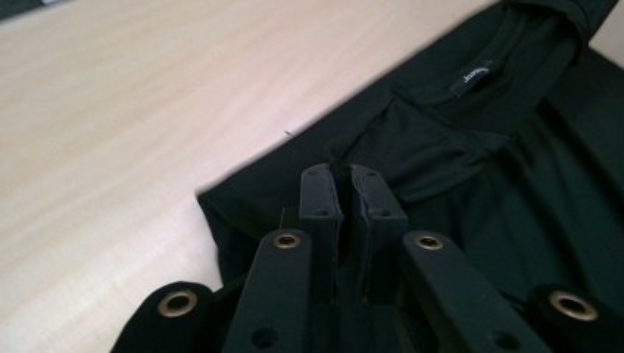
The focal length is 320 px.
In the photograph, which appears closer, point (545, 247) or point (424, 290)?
point (424, 290)

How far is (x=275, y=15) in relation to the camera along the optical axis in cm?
37.0

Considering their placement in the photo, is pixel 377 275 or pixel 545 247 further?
pixel 545 247

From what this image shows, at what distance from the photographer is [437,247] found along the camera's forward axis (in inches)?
2.80

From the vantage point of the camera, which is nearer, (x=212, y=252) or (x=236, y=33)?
(x=212, y=252)

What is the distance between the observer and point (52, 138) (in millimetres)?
257

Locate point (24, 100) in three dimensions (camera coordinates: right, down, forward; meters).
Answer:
(-0.250, -0.066, 0.275)

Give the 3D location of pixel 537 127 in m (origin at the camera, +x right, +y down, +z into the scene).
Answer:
(0.211, -0.046, 0.297)

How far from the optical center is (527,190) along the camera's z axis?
0.26 m

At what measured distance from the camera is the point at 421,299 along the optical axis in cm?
6.2

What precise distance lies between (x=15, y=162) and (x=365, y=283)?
0.958 ft

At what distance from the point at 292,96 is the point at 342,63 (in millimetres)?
72

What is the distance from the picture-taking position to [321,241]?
82 millimetres

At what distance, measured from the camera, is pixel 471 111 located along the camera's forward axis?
0.25 metres

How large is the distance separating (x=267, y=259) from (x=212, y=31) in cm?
34.2

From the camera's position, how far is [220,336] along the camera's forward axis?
0.06m

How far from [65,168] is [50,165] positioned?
0.039 feet
